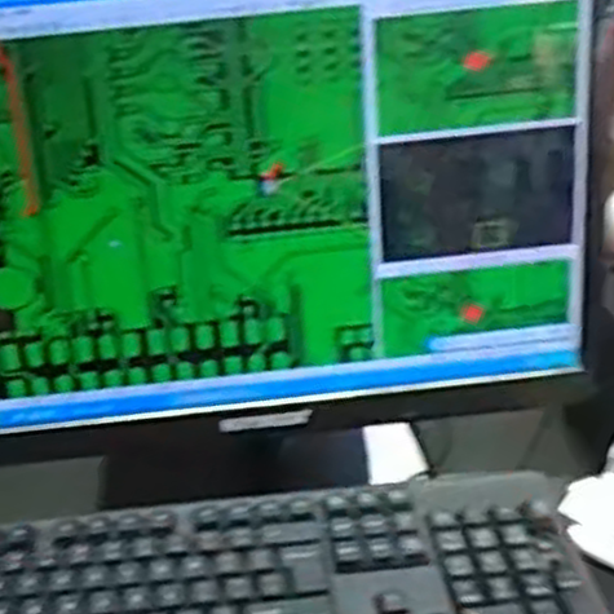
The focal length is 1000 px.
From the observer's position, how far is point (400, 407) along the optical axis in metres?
0.634

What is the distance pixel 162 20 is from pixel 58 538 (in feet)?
0.977

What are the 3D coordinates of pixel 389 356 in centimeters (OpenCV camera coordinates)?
(5.0, 3.0, 61.4)

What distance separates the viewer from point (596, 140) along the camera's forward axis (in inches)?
23.25

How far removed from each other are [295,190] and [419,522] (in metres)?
0.206

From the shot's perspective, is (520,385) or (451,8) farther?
(520,385)

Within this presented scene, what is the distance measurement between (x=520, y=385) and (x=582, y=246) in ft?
0.310

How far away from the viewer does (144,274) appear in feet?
1.907

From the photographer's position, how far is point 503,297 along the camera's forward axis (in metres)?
0.615

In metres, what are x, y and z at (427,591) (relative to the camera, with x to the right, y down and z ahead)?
(0.066, 0.156, 0.543)

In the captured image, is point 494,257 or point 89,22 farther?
point 494,257

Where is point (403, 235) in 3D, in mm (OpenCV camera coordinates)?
(57, -42, 598)

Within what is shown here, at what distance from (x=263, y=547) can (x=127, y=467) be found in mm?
117

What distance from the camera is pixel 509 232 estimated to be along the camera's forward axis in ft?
1.977

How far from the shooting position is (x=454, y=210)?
0.597 meters

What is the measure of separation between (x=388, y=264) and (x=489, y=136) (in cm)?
9.2

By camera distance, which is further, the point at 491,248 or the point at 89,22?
the point at 491,248

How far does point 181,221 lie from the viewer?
0.577m

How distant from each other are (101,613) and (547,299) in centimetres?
32.1

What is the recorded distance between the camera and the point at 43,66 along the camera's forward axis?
0.541 meters

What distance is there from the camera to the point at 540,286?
24.24 inches
